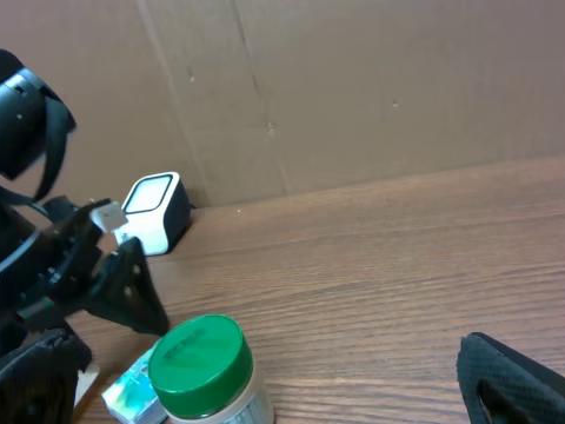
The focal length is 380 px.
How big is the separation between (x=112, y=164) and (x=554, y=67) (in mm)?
718

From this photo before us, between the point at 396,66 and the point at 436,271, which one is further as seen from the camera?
the point at 396,66

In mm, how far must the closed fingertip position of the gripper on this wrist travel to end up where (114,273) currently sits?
200

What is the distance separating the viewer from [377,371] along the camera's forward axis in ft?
0.99

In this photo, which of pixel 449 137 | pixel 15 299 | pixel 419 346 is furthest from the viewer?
pixel 449 137

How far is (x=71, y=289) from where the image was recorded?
0.806 feet

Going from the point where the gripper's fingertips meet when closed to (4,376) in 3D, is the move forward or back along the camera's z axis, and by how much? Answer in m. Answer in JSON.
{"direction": "back", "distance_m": 0.025}

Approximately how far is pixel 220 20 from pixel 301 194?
0.30m

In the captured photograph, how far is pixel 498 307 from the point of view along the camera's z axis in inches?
12.97

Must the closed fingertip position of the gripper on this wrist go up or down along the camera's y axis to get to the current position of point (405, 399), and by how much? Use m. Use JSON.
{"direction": "down", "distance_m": 0.101}

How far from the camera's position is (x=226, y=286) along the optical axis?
462mm

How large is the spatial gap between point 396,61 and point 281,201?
27.5cm

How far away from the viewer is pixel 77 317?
48.4 centimetres

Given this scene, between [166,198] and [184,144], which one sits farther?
[184,144]

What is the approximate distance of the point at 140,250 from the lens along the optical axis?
11.52 inches

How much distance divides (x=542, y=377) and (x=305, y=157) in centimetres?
57.2

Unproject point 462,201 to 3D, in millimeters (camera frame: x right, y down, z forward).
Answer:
(234, -13, 499)

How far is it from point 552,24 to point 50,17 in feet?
2.39

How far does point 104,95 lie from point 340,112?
40.5 centimetres

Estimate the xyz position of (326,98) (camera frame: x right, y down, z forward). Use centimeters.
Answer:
(6.7, -17.2, 57.7)

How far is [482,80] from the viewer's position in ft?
1.72

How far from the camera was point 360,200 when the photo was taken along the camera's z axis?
576mm

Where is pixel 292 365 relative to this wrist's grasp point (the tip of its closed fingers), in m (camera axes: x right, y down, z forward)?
(0.010, 0.098, 0.235)

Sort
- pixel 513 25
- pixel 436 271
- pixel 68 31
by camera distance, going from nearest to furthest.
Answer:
pixel 436 271
pixel 513 25
pixel 68 31

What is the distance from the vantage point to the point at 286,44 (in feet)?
1.81

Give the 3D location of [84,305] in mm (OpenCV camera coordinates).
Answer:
(-129, 61, 244)
